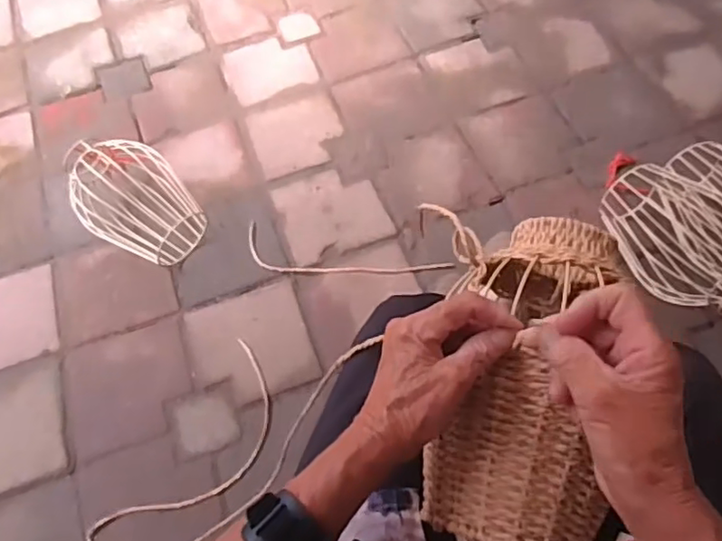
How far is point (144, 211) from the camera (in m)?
1.024
